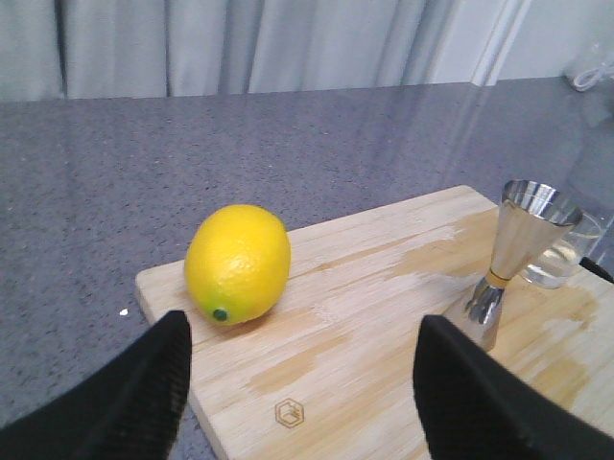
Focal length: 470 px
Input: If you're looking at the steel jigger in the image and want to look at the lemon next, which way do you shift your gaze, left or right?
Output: left
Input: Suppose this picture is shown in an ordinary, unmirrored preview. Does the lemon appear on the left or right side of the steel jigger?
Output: left
